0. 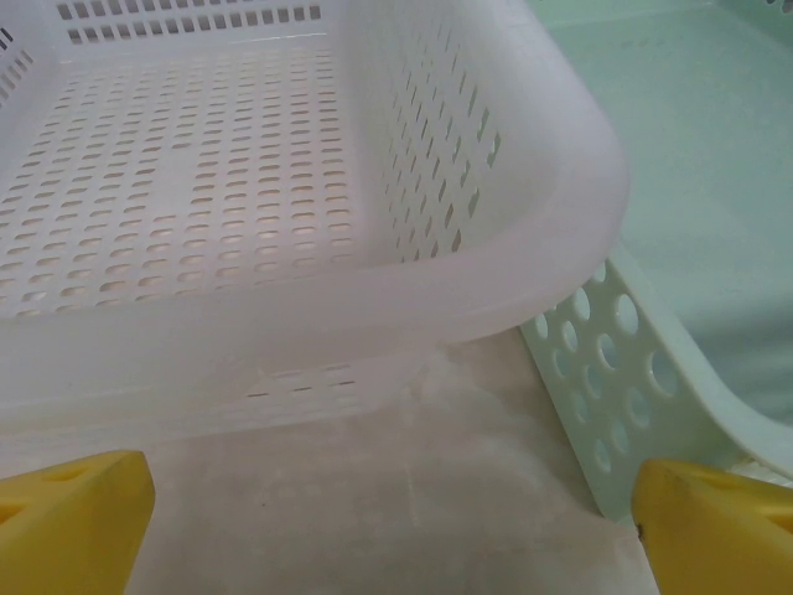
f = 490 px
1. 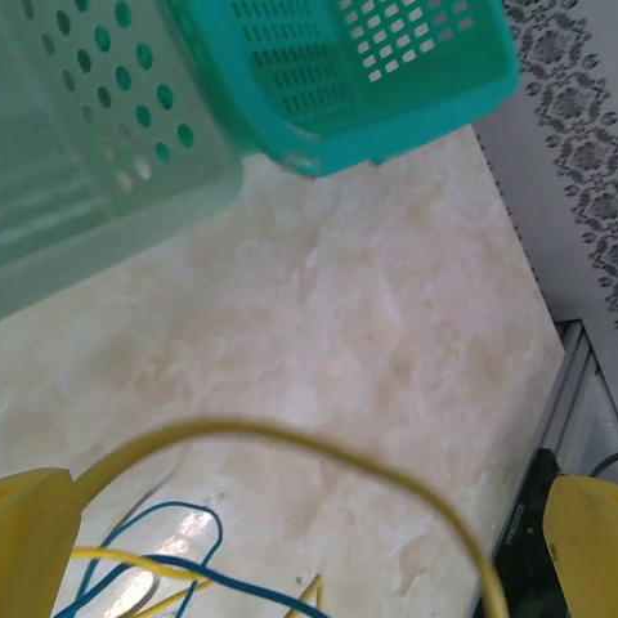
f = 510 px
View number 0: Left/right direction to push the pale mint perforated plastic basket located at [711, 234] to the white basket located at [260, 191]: left.
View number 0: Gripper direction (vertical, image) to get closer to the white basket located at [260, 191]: up.
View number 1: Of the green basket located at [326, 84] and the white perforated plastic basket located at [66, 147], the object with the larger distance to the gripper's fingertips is the green basket.
